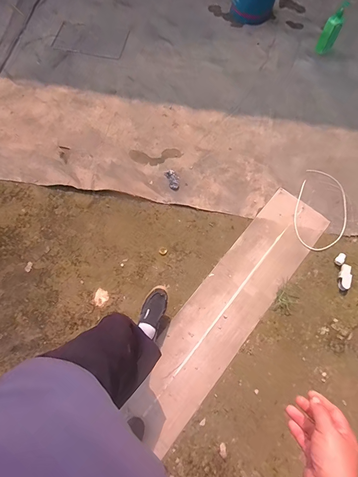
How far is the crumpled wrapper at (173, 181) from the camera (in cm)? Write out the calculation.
Endpoints: (169, 169), (177, 190)
True size ≈ 11.3 cm
Size in pixels = √((177 − 169)² + (190 − 169)²) = 22 px
Focal length ≈ 300 px
Depth = focal length × true size / size in pixels = 300 × 11.3 / 22 = 154.1 cm
